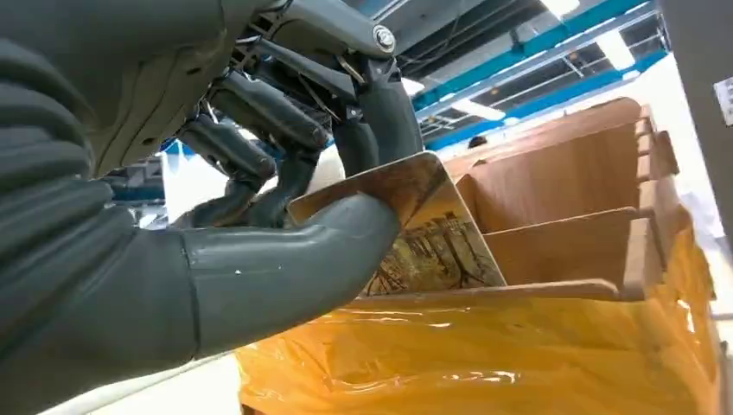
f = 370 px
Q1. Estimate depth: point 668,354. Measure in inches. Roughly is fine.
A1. Close to 3 inches.

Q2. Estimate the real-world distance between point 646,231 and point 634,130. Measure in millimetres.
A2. It's about 112 millimetres.

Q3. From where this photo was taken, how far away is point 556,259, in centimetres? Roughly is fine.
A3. I'd estimate 12 centimetres.

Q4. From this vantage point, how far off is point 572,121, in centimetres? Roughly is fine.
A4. Roughly 21 centimetres.

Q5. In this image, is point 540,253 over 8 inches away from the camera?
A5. No.

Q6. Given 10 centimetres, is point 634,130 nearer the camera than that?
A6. No.

